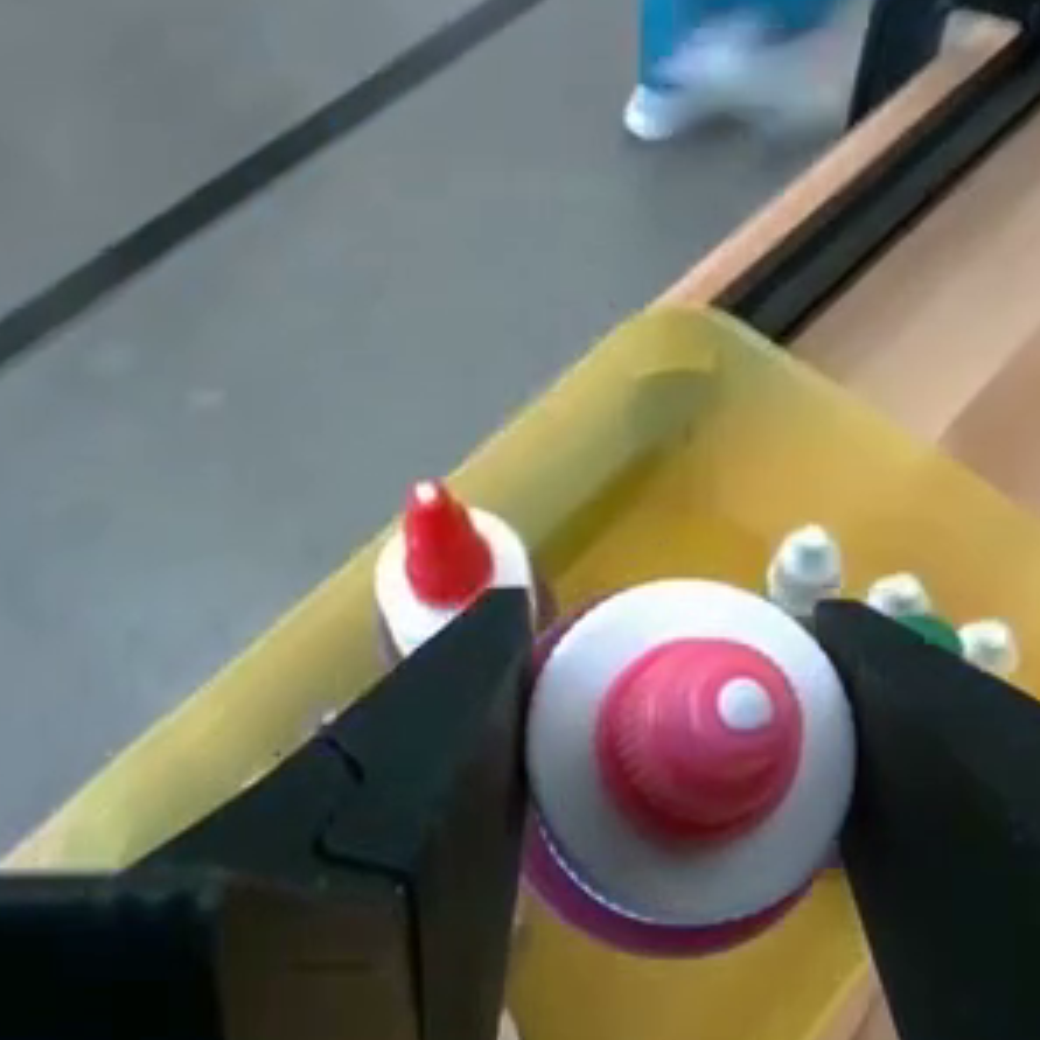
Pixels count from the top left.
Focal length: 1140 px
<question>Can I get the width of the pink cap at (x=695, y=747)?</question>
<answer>about 0.015 meters</answer>
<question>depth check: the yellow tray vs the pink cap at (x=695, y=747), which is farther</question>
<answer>the yellow tray</answer>
